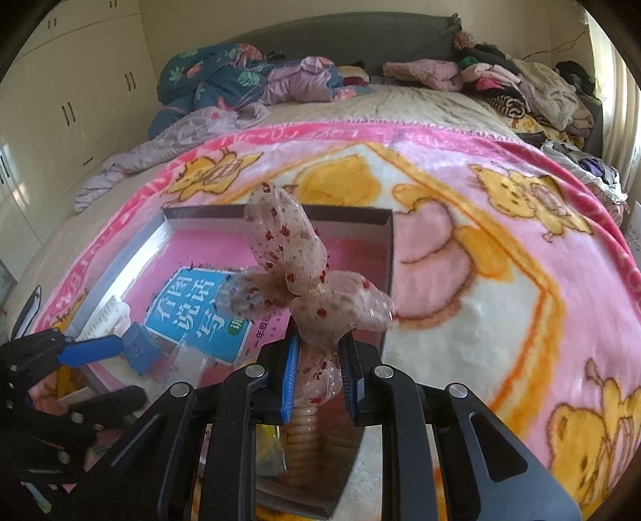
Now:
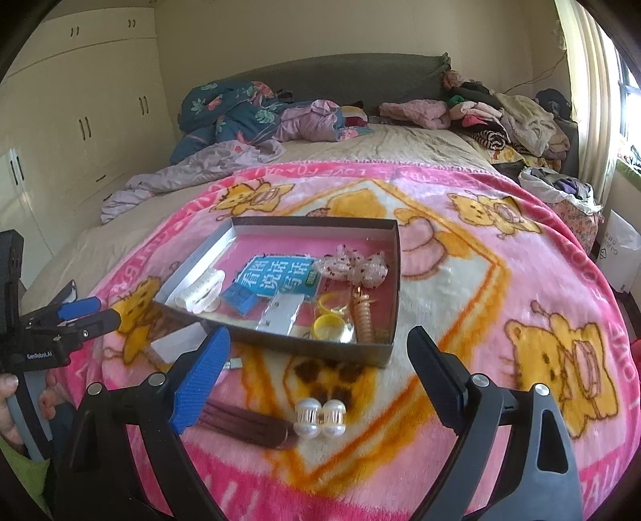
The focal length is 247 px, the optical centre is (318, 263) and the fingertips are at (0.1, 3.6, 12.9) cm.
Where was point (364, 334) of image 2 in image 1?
[302, 461]
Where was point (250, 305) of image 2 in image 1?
[148, 361]
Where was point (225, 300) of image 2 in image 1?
[122, 350]
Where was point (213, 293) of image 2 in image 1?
[118, 331]
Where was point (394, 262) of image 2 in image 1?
[381, 292]
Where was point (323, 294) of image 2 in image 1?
[251, 354]
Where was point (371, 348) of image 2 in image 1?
[302, 506]
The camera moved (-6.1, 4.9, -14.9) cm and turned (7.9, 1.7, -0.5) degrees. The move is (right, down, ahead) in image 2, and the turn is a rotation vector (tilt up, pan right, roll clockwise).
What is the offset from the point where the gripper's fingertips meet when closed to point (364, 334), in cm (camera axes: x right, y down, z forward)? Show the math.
Match in image 1: (302, 461)
Lens distortion: too large to triangulate
Depth by eye ≈ 23.3 cm
Right of the camera ≈ 4.6 cm
Down from the camera ≈ 7.0 cm
From the fingertips = (right, down, depth) − fingertips = (4.6, 7.0, 23.3) − (0.1, 3.6, 12.9) = (4.5, 3.4, 10.4) cm
Between the fingers? no
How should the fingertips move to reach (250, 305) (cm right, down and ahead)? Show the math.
Match in image 1: (148, 361)
Lens distortion: too large to triangulate
Depth by eye ≈ 28.3 cm
Right of the camera ≈ -8.1 cm
Down from the camera ≈ 5.1 cm
From the fingertips = (right, down, depth) − fingertips = (-8.1, 5.1, 28.3) − (0.1, 3.6, 12.9) = (-8.2, 1.5, 15.4) cm
Between the fingers? no
